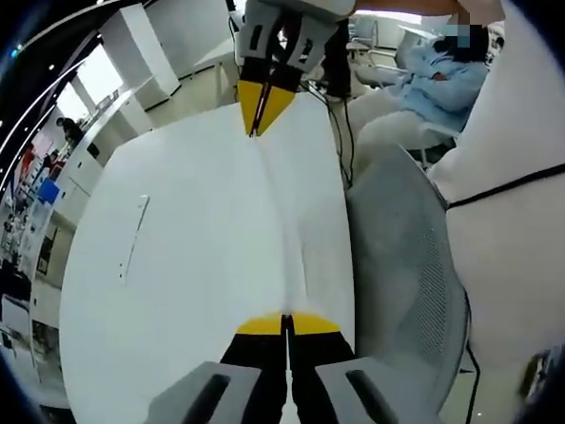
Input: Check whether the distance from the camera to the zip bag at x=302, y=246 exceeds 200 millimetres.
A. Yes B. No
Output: A
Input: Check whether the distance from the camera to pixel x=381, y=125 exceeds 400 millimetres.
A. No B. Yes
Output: B
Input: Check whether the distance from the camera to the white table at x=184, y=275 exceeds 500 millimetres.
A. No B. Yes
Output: A
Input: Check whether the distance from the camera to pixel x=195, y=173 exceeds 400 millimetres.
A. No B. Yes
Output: B
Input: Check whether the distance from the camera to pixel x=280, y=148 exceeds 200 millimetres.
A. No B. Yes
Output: B
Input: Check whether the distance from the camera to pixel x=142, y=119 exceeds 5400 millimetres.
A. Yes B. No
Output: B
